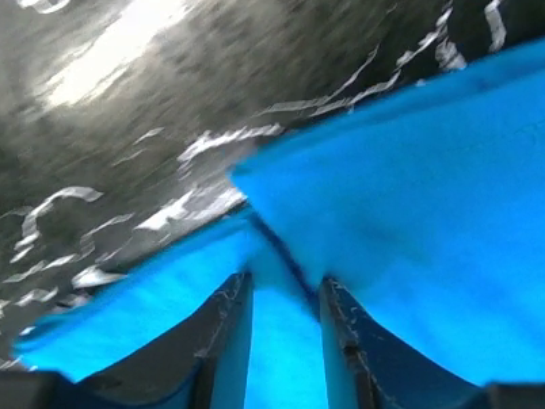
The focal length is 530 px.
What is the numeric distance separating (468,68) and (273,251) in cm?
6.9

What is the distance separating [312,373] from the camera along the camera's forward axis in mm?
165

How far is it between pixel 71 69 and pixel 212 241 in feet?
0.192

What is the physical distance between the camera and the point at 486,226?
13.4 centimetres

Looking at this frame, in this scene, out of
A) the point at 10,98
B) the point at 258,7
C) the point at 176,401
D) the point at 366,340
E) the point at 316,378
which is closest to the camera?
the point at 176,401

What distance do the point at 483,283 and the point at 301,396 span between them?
0.228ft

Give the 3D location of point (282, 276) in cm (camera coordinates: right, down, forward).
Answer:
(0.3, 2.1, 15.2)

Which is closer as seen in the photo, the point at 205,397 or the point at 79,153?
the point at 205,397

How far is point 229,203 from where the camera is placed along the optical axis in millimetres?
148

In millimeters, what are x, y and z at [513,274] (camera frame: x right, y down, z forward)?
(64, 19, 138)

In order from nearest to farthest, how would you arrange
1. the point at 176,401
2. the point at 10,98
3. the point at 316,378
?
the point at 176,401 < the point at 10,98 < the point at 316,378

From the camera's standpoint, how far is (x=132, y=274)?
0.164 m

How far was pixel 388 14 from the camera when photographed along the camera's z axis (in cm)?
11.9

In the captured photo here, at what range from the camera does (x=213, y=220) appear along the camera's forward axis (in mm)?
151

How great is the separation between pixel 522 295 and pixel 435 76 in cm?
6.5

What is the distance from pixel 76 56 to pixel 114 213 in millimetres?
45

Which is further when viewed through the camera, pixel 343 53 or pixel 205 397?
pixel 343 53

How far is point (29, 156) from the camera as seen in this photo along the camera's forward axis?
0.152m

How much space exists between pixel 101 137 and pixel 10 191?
0.037 metres

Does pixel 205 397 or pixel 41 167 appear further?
pixel 41 167

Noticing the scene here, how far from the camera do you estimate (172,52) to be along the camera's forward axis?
0.132 meters

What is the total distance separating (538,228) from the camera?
5.19 inches

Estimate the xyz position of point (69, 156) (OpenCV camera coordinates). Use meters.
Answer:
(-0.056, -0.013, 0.150)
